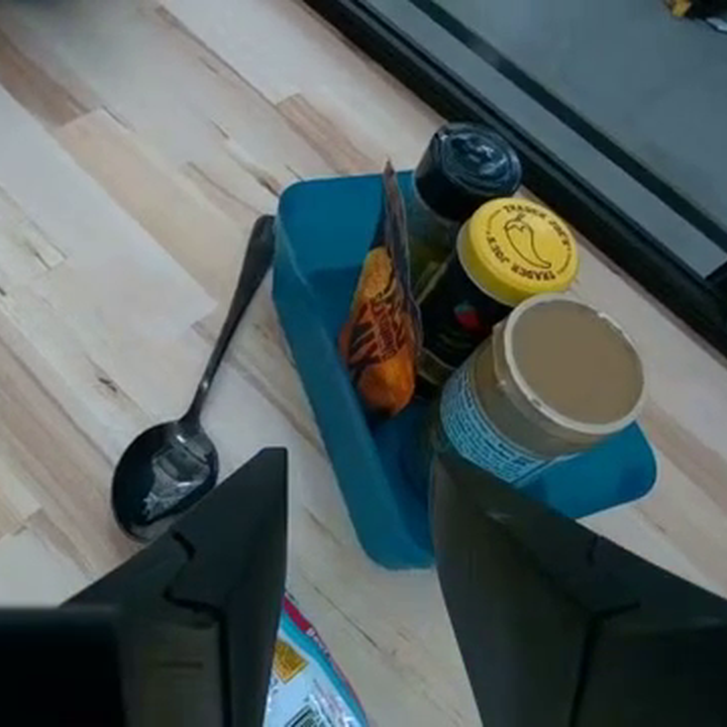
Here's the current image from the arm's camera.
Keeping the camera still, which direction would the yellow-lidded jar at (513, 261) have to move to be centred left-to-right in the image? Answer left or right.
Left.
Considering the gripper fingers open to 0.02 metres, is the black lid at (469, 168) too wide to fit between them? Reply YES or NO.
YES.
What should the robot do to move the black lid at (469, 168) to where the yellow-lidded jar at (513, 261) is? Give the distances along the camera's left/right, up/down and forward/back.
Right 0.011 metres, down 0.045 metres, back 0.028 metres.
